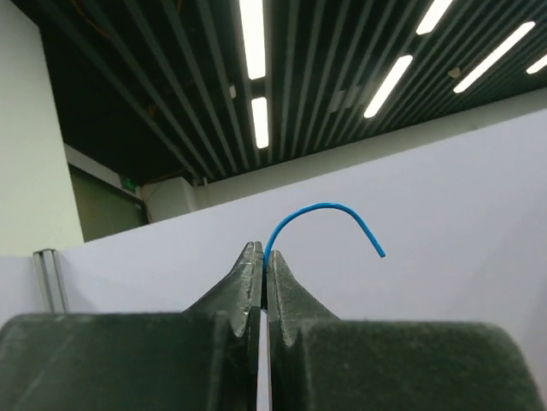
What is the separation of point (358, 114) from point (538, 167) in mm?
3247

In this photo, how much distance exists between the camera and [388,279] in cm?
68.8

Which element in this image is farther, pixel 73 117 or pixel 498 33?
pixel 498 33

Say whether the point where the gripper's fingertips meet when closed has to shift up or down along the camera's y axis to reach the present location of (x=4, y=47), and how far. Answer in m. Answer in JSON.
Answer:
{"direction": "up", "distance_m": 0.629}

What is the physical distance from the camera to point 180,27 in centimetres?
218.4

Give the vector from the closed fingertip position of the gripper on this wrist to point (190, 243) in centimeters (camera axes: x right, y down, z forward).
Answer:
(-15.5, 5.2, 54.6)

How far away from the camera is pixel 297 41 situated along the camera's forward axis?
2658 millimetres

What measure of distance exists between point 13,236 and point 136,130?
2106 mm

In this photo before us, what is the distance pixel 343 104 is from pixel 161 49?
1.858 m

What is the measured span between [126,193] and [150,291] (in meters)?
3.392

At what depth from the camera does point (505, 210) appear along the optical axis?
69.4 centimetres

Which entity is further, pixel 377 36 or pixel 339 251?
pixel 377 36

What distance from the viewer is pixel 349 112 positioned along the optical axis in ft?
12.277

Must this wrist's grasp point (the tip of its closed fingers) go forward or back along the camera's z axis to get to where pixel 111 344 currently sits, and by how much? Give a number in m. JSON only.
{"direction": "back", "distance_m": 0.117}

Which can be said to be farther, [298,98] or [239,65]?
[298,98]

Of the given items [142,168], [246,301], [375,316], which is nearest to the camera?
[246,301]

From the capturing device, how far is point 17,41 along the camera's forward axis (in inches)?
58.87

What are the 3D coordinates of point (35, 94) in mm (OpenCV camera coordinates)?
(-991, -460, 1505)

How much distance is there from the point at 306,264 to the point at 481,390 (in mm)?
669

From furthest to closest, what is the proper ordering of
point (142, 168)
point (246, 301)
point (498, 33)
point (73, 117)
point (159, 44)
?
point (142, 168) → point (498, 33) → point (73, 117) → point (159, 44) → point (246, 301)

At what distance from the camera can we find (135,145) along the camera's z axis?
10.965 ft

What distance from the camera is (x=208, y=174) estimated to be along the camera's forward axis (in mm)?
4369

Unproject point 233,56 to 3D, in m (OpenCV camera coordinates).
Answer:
(-0.283, -1.049, 2.597)

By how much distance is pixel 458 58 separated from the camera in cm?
322.0

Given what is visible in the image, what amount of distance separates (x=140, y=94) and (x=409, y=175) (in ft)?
8.156

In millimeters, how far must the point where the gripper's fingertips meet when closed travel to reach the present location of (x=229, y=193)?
4375

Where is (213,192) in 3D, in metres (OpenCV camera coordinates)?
(-0.740, -0.161, 4.503)
